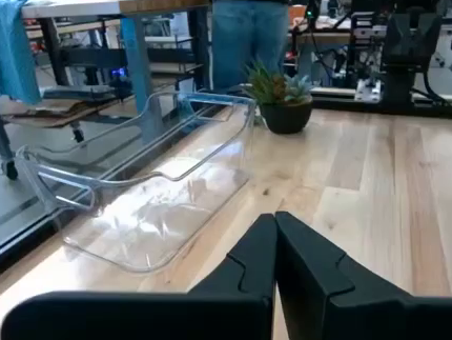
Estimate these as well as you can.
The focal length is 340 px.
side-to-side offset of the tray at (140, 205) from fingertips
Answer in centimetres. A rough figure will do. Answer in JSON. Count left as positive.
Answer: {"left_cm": 13}
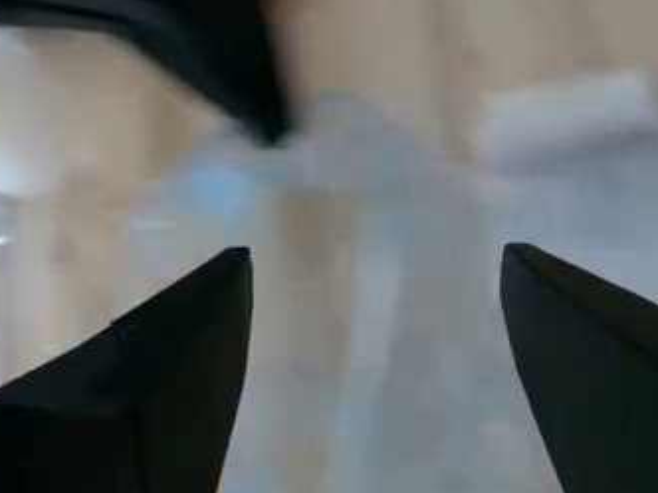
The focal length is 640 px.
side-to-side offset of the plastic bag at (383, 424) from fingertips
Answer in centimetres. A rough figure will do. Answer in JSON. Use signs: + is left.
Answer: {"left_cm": -2}
